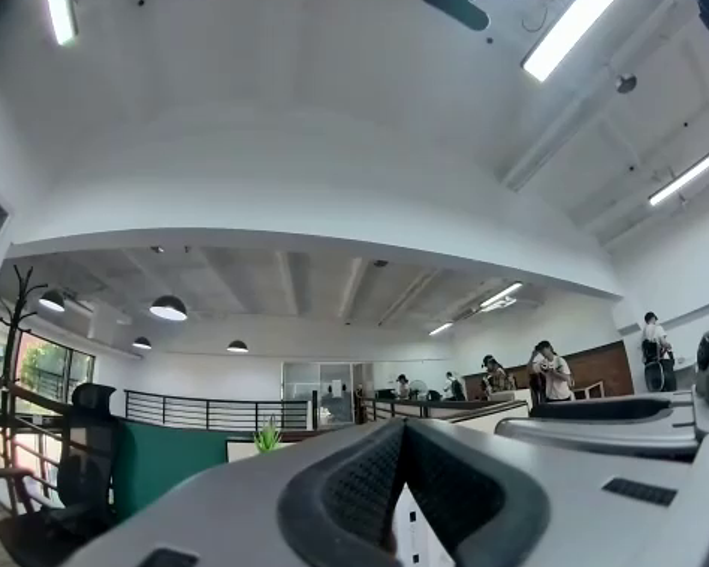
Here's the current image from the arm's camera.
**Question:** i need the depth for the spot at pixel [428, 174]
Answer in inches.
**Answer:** Approximately 81.9 in

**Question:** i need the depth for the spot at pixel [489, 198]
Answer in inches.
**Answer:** Approximately 85.1 in

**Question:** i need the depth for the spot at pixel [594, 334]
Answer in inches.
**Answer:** Approximately 113.8 in

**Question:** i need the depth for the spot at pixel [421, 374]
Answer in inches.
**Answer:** Approximately 233.5 in

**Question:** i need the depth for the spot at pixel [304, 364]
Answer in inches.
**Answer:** Approximately 265.4 in

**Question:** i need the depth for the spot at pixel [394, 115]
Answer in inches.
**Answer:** Approximately 82.4 in

